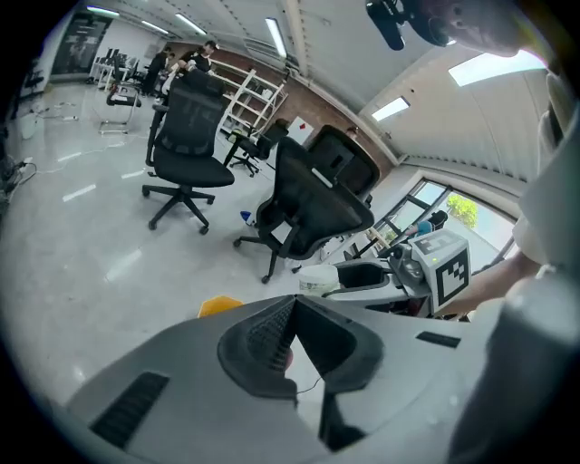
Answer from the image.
Q: Estimate depth: the point at (209,217). (Unit: m) Digits only.
A: 1.16
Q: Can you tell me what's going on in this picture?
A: It's a wide-angle view past a gripper's dark jaws into a bright workspace with wheeled chairs, white shelving, a few people and a device bearing a black-and-white square marker.
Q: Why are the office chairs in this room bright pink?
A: The office chairs aren't pink; they're black.
Q: What's the camera depth reading for the point at (220,306), in m? Digits only.
A: 0.54
Q: From where the camera is, is the point at (236,237) the more distant one compared to the point at (257,187)?
A: nope
Q: in the picture how much farther away the point at (260,172) is than the point at (231,187)
(Unit: m) Digits only.
A: 1.22
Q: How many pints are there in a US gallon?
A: There are 8 US pints in a US gallon.
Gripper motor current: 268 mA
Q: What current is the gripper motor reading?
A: The gripper motor current reads 268 mA.
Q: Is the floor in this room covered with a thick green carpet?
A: No, the floor is smooth, shiny and pale grey.
